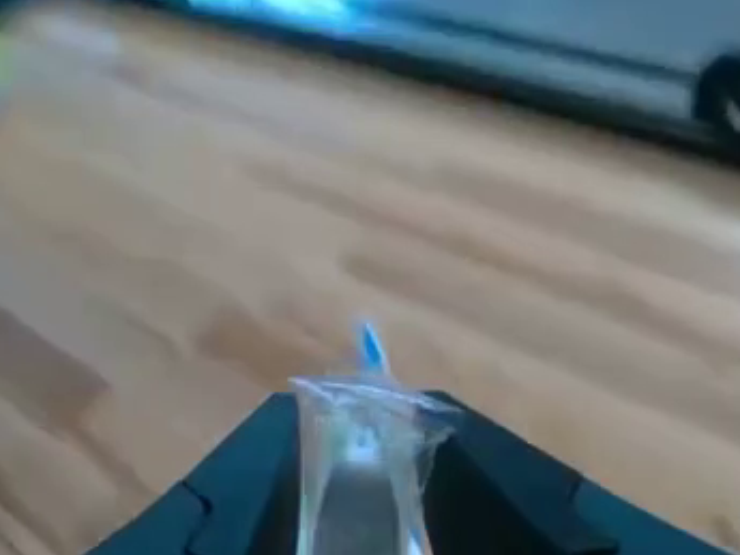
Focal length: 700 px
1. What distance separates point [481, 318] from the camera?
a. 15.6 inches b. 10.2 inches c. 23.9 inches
a. 15.6 inches
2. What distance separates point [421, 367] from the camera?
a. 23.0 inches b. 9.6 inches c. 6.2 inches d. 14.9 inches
d. 14.9 inches
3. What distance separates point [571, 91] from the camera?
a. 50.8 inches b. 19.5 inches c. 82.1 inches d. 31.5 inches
b. 19.5 inches
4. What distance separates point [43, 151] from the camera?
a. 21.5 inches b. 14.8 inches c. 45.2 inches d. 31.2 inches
a. 21.5 inches
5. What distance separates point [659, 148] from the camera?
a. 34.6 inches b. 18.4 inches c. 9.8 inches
b. 18.4 inches
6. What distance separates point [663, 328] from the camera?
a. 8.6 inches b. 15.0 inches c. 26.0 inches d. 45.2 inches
b. 15.0 inches
